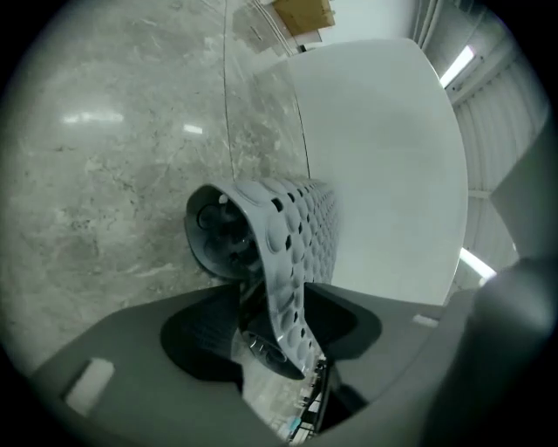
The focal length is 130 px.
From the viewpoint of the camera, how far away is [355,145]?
346 millimetres

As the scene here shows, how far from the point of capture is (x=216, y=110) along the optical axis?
0.112 m

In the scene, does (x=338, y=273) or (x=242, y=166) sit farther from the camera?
(x=338, y=273)

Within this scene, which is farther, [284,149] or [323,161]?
[323,161]

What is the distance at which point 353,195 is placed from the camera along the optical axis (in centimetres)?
38.7

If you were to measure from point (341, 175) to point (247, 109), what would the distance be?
1.123 feet

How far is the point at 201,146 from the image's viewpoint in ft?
0.344

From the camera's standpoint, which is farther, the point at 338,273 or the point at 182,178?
the point at 338,273

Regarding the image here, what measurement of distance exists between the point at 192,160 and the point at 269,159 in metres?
0.139

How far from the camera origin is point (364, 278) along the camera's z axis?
422mm

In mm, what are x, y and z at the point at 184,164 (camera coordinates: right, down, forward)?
(-79, -49, 93)

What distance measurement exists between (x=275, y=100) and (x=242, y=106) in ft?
0.527

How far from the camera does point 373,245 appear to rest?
0.387m

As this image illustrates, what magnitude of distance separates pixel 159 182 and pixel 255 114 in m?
0.181

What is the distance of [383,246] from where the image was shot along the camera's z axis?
0.372m

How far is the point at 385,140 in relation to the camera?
298mm

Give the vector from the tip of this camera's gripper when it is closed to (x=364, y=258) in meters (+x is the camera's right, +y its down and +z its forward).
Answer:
(0.299, 0.080, 0.301)

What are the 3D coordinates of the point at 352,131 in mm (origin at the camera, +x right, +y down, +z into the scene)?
(238, -287, 336)

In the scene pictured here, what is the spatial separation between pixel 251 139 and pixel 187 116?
9.4 cm

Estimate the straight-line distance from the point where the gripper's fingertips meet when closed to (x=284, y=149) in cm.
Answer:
26.2

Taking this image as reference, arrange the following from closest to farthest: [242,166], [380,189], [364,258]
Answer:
[242,166] < [380,189] < [364,258]

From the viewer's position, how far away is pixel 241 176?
6.00 inches

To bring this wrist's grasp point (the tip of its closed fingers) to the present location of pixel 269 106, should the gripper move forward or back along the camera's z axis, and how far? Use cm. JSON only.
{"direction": "forward", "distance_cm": 10.7}

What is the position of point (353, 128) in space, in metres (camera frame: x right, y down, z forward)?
(0.241, -0.295, 0.333)

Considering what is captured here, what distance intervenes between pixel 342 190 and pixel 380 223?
0.545 ft

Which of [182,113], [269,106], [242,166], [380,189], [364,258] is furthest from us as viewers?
[364,258]

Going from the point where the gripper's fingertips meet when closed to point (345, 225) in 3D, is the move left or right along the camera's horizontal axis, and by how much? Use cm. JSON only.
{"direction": "right", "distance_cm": 22.4}
